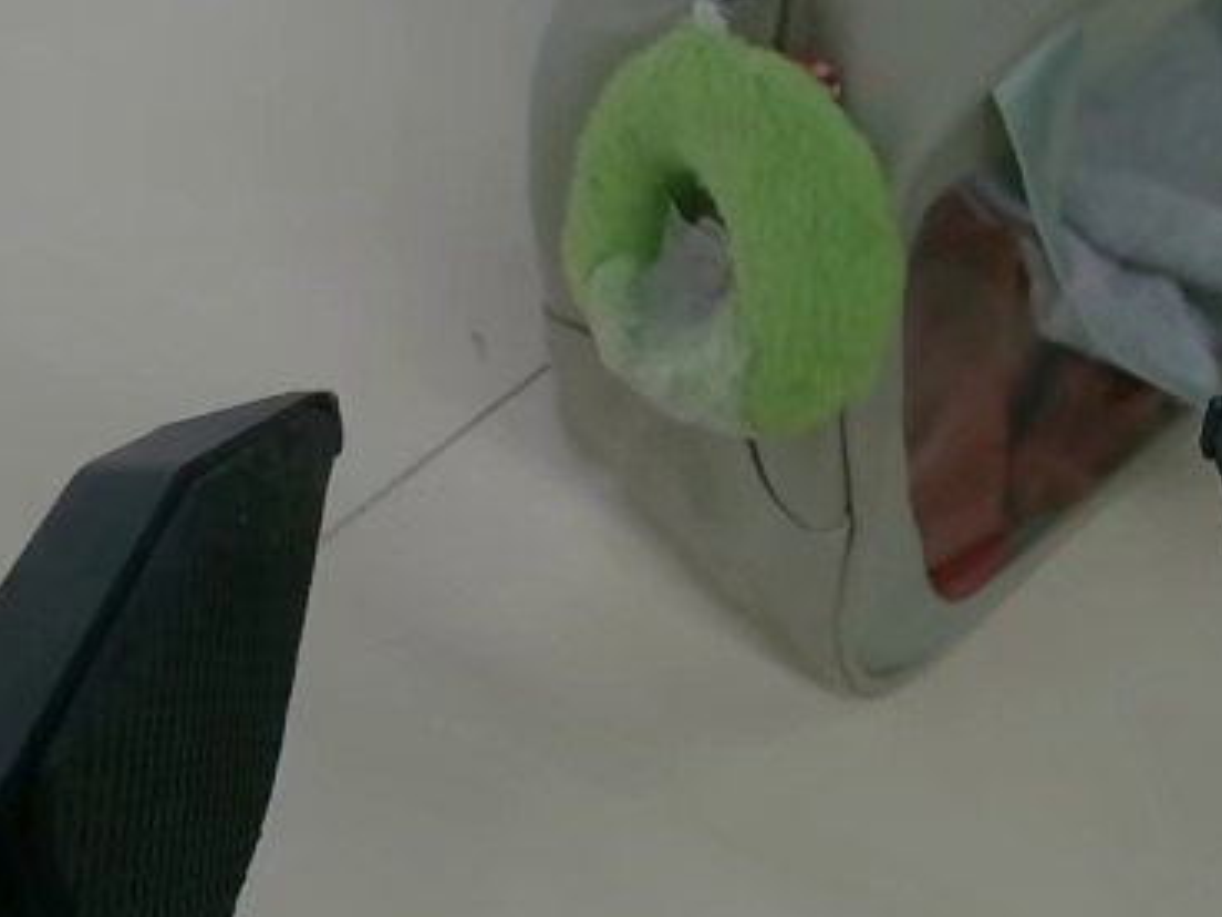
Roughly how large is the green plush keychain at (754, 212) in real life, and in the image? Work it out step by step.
Real size ≈ 5.2 cm
Endpoints: (636, 389), (833, 94)
Size in the image = √((833 − 636)² + (389 − 94)²) = 355 px
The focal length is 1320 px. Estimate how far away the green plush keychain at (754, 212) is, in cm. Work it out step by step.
Distance from the camera = focal length × real size / size in the image = 1320 × 5.2 / 355 = 19.3 cm
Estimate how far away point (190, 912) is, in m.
0.073
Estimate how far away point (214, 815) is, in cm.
7.6
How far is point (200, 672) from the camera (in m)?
0.074
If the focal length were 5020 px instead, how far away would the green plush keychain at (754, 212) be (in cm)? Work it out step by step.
Distance from the camera = focal length × real size / size in the image = 5020 × 5.2 / 355 = 73.5 cm
